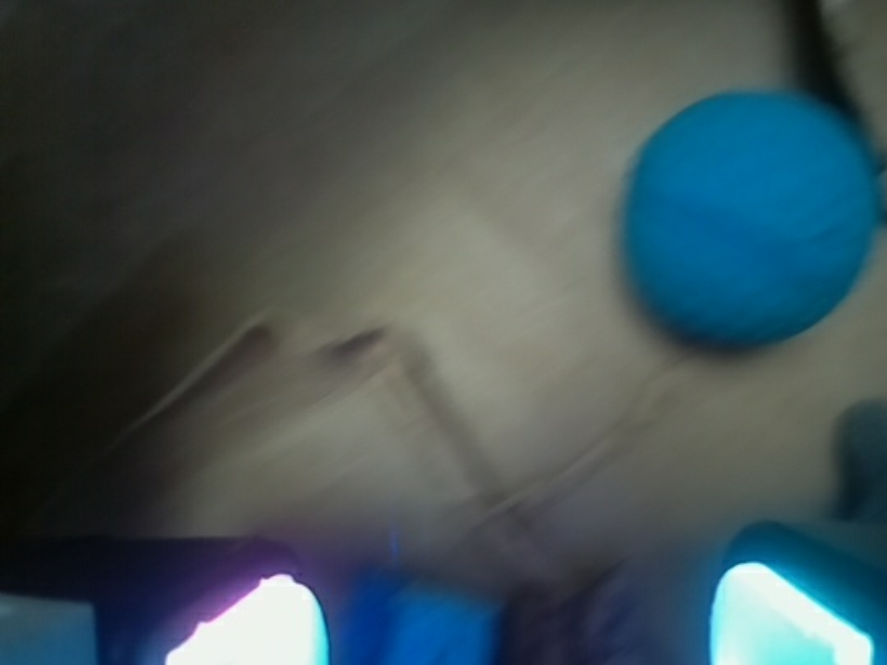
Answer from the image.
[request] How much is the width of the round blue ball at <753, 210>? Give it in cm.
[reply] I'd put it at 3.9 cm.
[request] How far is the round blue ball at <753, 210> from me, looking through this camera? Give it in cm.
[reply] About 8.0 cm.
